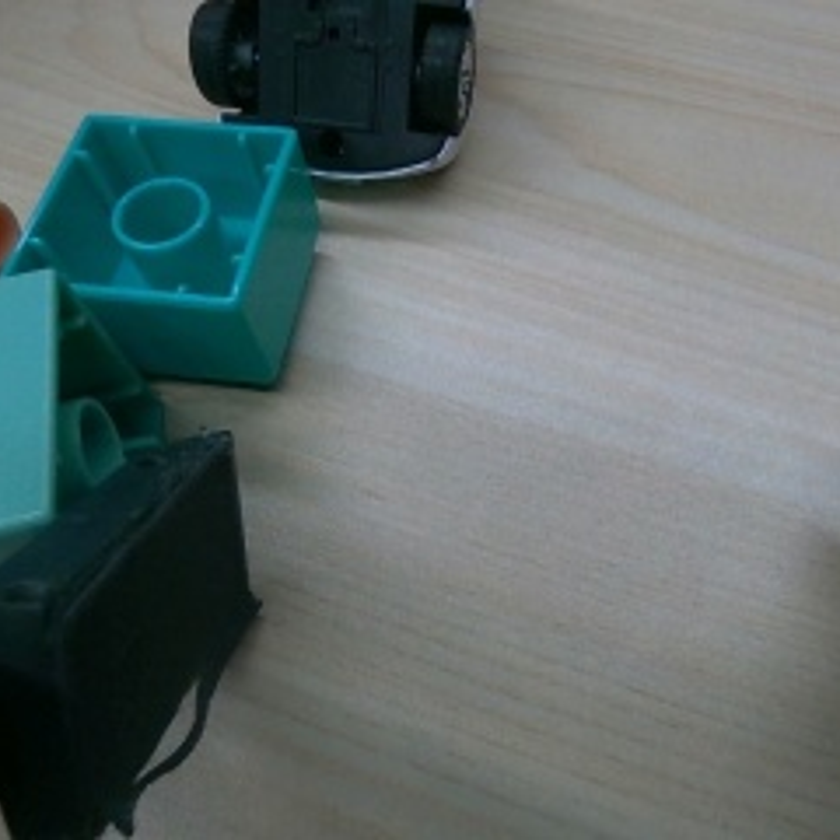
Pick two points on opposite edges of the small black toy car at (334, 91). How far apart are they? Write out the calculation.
Real size ≈ 4.4 cm
Edge pixels: (201, 91), (470, 91)
Apparent size = 470 - 201 = 269 px
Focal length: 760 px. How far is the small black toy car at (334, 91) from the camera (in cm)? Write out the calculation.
Distance from the camera = focal length * real size / apparent size = 760 * 4.4 / 269 = 12.4 cm
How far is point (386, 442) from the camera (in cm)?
11.1
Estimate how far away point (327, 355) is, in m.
0.118
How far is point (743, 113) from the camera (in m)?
0.144
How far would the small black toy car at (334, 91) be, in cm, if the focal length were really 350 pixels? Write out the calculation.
Distance from the camera = focal length * real size / apparent size = 350 * 4.4 / 269 = 5.7 cm
